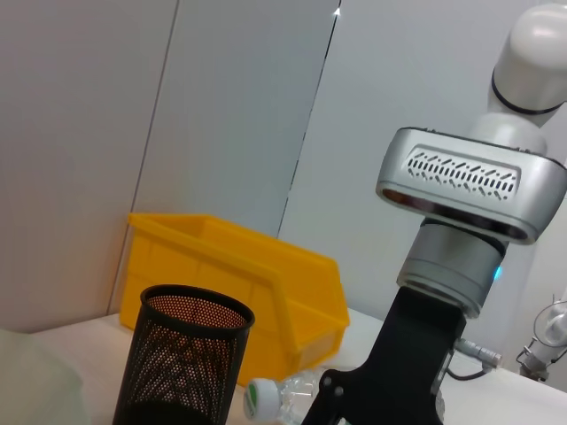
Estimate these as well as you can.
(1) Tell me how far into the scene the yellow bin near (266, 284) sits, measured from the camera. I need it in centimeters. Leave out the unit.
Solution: 48.1
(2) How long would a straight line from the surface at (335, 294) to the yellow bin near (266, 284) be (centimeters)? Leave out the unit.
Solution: 13.3
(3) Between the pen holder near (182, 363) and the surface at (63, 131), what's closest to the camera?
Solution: pen holder near (182, 363)
